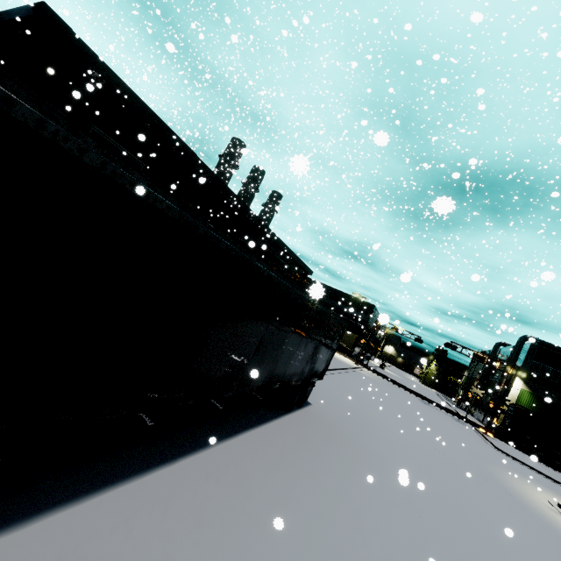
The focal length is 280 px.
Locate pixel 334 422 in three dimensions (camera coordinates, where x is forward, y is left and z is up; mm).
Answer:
(11750, -2258, -5967)

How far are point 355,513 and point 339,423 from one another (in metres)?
5.78

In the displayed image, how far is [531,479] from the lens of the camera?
21.0 metres

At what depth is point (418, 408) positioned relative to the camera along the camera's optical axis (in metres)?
29.3

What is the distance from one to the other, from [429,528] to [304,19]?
36.4ft

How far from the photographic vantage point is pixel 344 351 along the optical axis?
4966 cm

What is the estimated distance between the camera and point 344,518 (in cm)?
595

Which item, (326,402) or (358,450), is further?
(326,402)

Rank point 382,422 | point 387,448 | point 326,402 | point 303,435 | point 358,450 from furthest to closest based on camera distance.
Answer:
point 382,422 > point 326,402 > point 387,448 > point 358,450 > point 303,435

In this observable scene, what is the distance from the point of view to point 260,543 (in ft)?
14.3

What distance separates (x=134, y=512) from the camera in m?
3.88

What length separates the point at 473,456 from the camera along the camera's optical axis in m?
19.1

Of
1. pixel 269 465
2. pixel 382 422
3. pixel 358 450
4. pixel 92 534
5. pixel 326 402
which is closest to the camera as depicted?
pixel 92 534

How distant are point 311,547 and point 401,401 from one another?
28.2 meters

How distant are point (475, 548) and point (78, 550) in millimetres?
9422

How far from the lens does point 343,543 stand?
523 centimetres

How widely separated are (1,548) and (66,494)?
823 mm

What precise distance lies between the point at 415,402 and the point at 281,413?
1196 inches

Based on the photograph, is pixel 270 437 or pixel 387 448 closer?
pixel 270 437

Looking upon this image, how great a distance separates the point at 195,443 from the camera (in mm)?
5965

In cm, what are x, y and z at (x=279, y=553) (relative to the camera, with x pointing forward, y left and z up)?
(434, 2, -423)

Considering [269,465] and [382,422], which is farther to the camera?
[382,422]

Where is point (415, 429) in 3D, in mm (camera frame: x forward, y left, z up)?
(18234, -8747, -9716)
